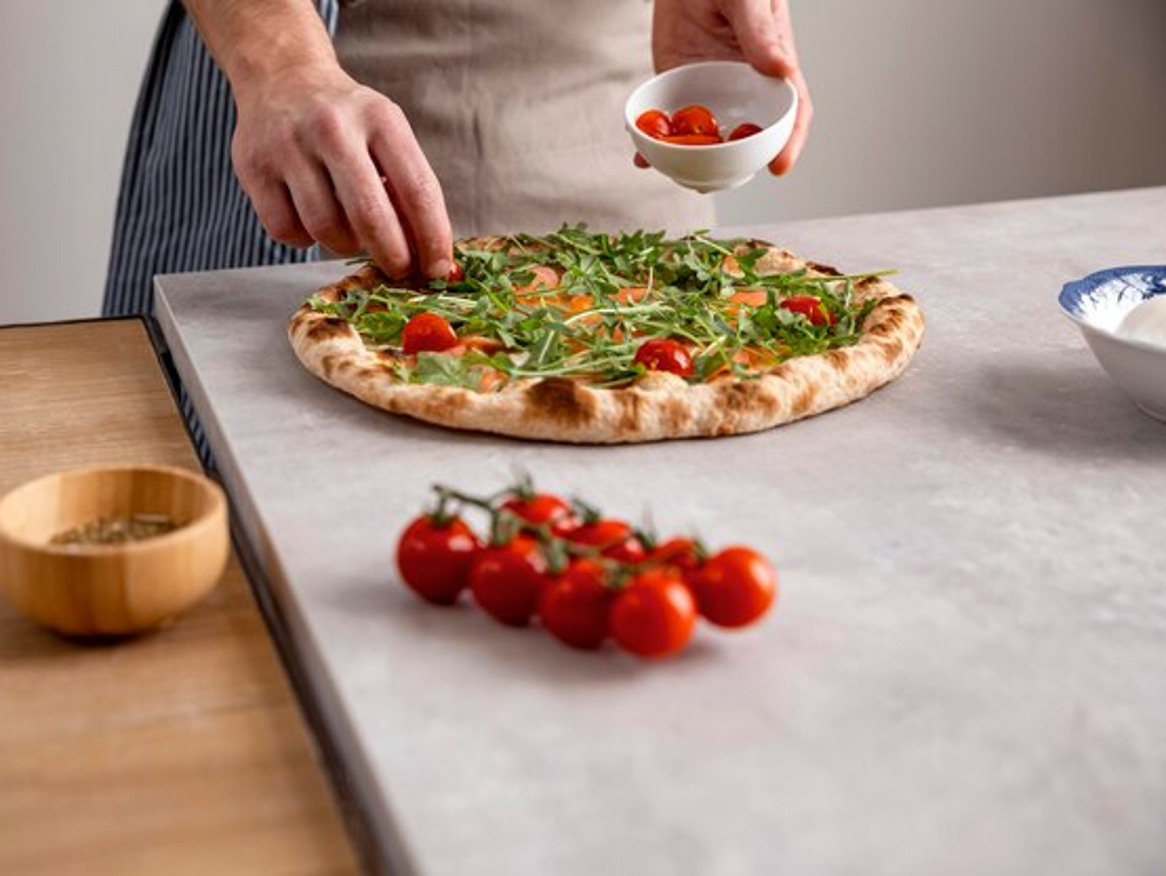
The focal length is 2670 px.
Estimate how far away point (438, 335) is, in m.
1.251
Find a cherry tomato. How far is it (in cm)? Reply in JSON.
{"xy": [653, 615], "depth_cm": 95.0}
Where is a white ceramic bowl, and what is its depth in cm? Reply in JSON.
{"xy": [729, 110], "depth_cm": 146.0}
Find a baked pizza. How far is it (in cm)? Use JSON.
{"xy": [611, 340], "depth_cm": 126.8}
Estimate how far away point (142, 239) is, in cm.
170.7
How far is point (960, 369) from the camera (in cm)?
128.5
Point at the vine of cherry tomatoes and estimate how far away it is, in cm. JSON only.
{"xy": [579, 571], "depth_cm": 96.9}
